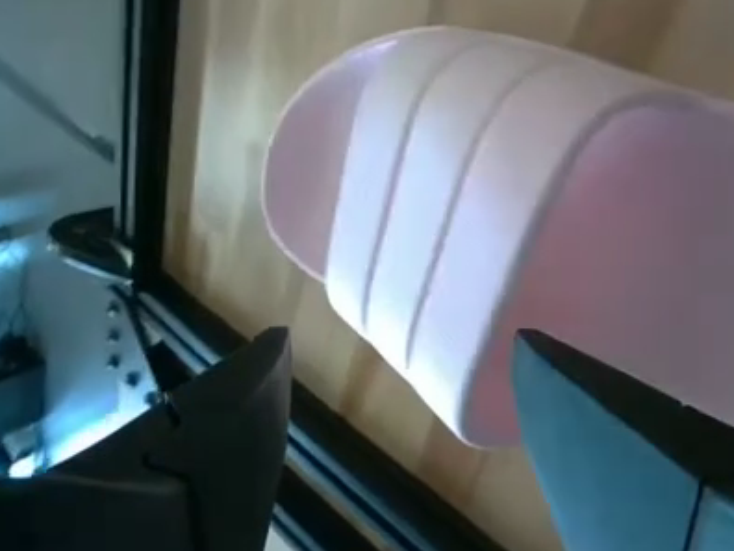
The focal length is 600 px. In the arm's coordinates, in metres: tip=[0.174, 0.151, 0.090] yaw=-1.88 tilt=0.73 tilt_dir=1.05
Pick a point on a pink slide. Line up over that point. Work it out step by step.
Pink slide: at (514, 190)
Where the gripper would land: (484, 314)
Error right in the image ≈ 0.005 m
Error up in the image ≈ 0.028 m
Image right, in the arm's axes = (cos(yaw), sin(yaw)) = (cos(-1.88), sin(-1.88)) = (-0.304, -0.953)
Image up, in the arm's axes = (-sin(yaw), cos(yaw)) = (0.953, -0.304)
Move = error right × image right + error up × image up = 0.005 × (-0.304, -0.953) + 0.028 × (0.953, -0.304) = (0.025, -0.013) m
New position = tip + move = (0.174, 0.151) + (0.025, -0.013) = (0.199, 0.138) m
Length of the move = √(0.025² + (-0.013)²) = 0.028 m
Lined up already (within 0.02 m)? 0.028 ≥ 0.02, so no
